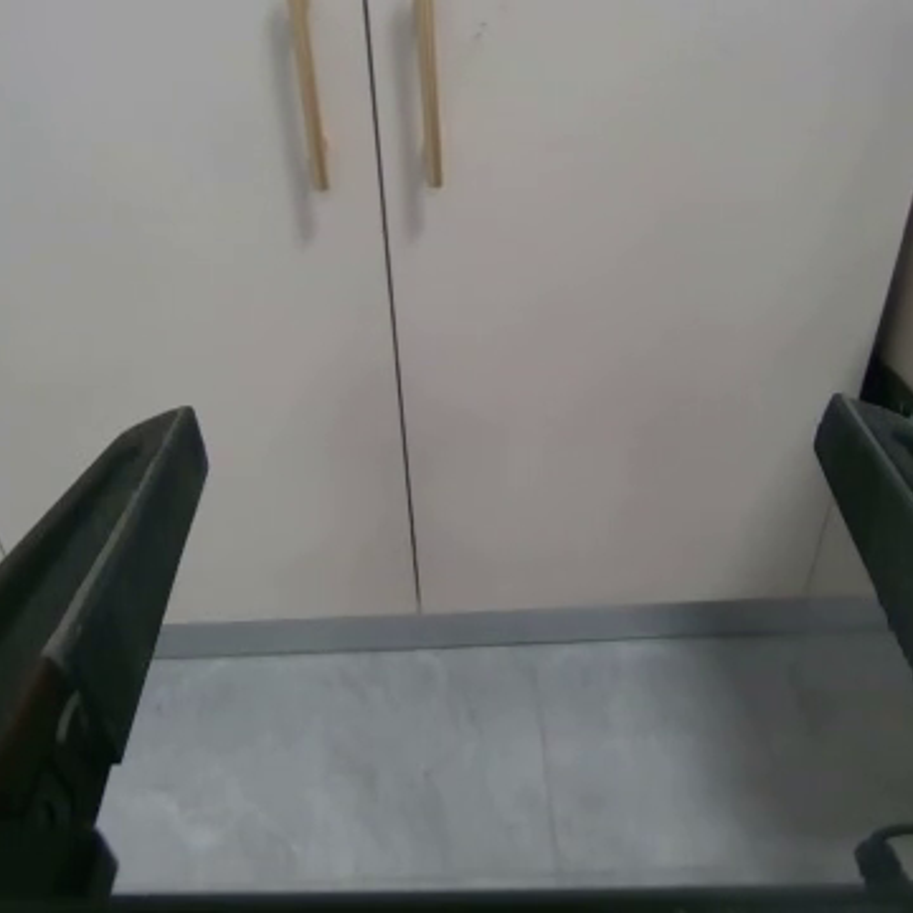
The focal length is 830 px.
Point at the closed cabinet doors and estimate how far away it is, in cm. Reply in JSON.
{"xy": [404, 303], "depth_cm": 66.4}
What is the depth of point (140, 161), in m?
0.592
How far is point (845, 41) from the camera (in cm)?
55.8
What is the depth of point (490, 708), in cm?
90.0
